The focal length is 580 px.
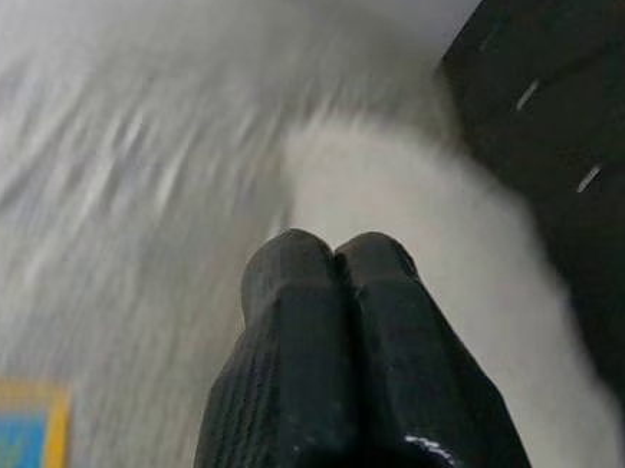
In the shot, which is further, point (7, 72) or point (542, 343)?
point (7, 72)

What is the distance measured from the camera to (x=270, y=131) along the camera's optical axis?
891mm

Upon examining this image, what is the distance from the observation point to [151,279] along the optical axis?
0.573 metres

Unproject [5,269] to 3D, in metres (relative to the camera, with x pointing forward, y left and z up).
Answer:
(0.494, 0.268, -0.031)

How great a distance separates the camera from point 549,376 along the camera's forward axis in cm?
50.0

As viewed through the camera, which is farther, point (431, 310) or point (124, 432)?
point (124, 432)

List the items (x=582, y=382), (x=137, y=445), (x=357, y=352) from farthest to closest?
1. (x=582, y=382)
2. (x=137, y=445)
3. (x=357, y=352)

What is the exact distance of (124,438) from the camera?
0.448 meters

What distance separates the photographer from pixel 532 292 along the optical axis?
1.933ft

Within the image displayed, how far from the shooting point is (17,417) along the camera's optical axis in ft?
1.352

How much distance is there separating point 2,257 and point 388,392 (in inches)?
20.58

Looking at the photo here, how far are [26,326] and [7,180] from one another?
6.93 inches

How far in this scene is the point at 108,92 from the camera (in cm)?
75.5

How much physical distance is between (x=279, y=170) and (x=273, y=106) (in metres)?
0.170

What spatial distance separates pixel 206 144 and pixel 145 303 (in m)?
0.303

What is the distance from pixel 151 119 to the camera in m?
0.761

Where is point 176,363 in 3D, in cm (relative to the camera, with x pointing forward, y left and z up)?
(51.9, 12.3, -11.7)

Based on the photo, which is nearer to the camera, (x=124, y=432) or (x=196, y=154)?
(x=124, y=432)

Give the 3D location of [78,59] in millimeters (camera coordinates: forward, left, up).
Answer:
(773, 318, 237)

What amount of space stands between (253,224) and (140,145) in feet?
0.562

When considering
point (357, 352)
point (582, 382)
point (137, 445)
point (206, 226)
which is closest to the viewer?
point (357, 352)

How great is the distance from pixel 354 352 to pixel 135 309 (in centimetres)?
50.2

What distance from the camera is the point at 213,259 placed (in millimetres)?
637
